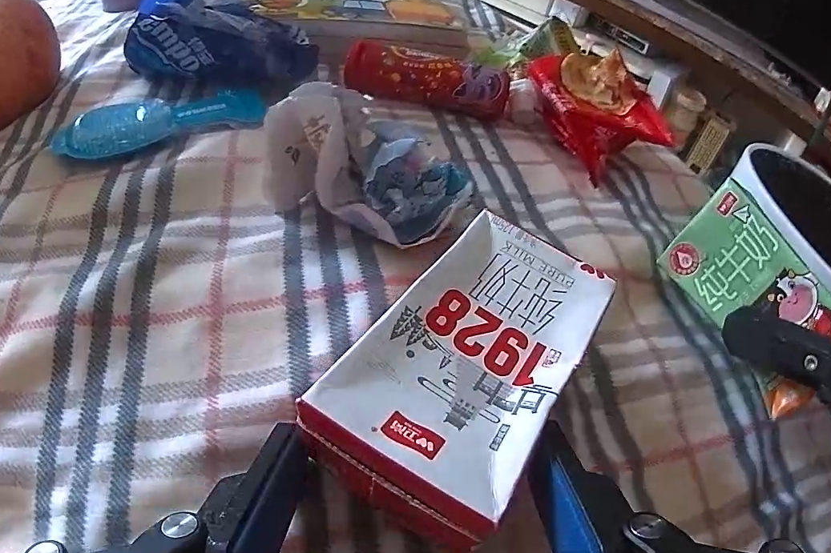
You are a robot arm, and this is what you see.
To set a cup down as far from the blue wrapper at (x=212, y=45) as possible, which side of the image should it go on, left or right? right
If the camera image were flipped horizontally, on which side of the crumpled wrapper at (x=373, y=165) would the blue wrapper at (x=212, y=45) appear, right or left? right
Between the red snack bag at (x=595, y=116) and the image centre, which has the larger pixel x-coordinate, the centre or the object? the object
